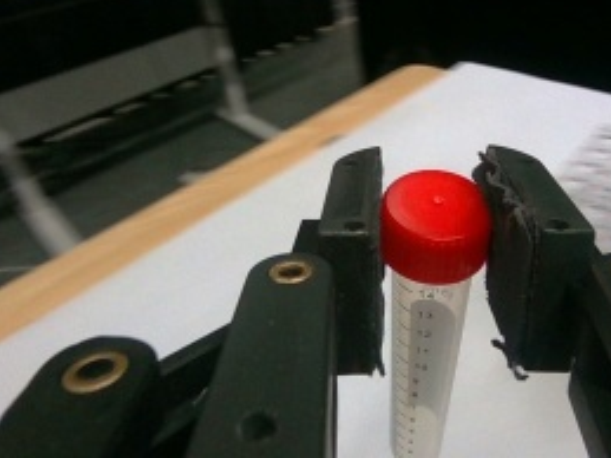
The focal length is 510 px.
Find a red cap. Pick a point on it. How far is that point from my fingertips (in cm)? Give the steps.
Where the fingertips would meet: at (427, 209), depth ≈ 11.4 cm
Red cap: at (435, 211), depth ≈ 9.1 cm
Forward = object depth − fingertip depth = 9.1 − 11.4 = -2.3 cm
Right of the fingertips ≈ -0.1 cm
Down from the fingertips ≈ -0.1 cm
Straight-line distance = √(forward² + right² + down²) = √((-2.3)² + (-0.1)² + (-0.1)²) = 2.3 cm
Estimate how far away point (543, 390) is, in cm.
31.6
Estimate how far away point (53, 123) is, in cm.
158.7
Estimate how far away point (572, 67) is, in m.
1.13
